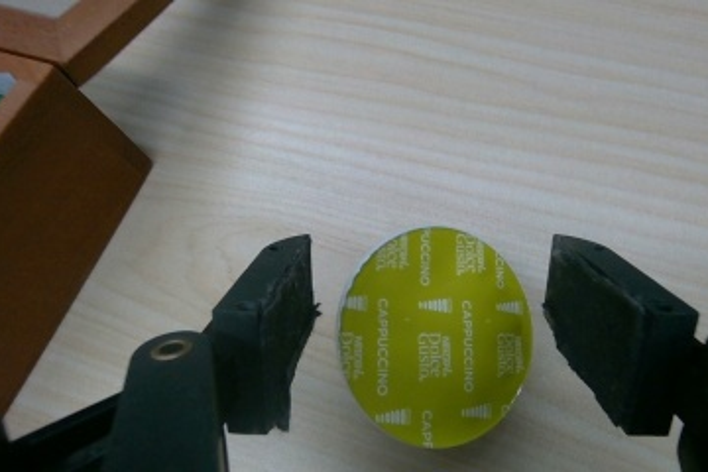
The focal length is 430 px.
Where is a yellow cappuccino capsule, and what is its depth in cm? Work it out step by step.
Location: (435, 319)
Opposite edges: (435, 229), (435, 447)
Size in pixels = 447 - 229 = 218 px
Real size ~ 4.3 cm
Distance = focal length * real size / size in pixels = 430 * 4.3 / 218 = 8.5 cm
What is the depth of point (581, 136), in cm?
16.4
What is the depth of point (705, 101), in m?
0.167
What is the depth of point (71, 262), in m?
0.141
